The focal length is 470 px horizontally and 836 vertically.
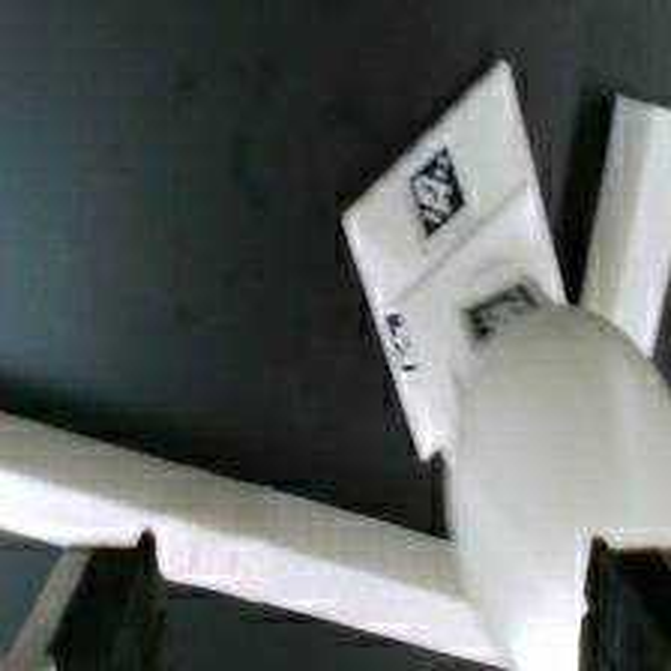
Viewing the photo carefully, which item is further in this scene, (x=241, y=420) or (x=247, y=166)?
(x=241, y=420)

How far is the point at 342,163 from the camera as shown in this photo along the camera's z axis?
9.23 inches

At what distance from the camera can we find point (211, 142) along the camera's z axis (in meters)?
0.23

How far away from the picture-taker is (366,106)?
22.9 cm

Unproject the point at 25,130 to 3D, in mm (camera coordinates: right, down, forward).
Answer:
(-155, -55, 233)

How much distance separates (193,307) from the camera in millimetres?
250

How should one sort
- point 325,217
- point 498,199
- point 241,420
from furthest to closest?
point 241,420
point 325,217
point 498,199

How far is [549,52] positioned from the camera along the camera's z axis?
22.4cm

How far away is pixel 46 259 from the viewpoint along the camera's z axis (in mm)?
246

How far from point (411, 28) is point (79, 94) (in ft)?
0.53

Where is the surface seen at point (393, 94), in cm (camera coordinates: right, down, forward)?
(2.6, -6.4, 22.8)

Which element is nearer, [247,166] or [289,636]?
[247,166]

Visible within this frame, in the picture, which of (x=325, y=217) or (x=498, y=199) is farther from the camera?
(x=325, y=217)

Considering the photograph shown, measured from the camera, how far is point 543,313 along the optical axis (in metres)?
0.13

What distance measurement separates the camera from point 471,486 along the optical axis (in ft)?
0.41

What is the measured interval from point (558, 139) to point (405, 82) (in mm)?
76

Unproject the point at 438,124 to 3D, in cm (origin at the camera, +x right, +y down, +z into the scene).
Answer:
(4.7, -5.5, 22.5)

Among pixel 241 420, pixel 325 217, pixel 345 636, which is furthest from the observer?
pixel 345 636

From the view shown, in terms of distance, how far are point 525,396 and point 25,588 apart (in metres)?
0.30

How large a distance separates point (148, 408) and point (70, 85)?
0.10 metres

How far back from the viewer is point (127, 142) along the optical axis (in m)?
0.23

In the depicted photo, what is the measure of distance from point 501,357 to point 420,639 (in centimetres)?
15.4

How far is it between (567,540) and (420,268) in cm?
11.9
